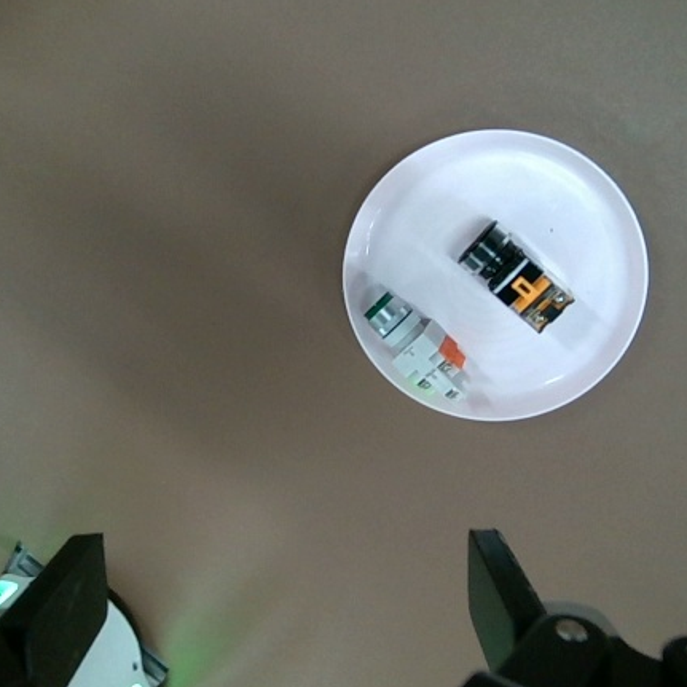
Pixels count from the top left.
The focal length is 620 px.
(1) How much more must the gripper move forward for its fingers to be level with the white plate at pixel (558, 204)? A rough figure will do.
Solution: 0.22 metres
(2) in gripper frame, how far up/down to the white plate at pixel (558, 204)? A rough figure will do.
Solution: up: 0.10 metres
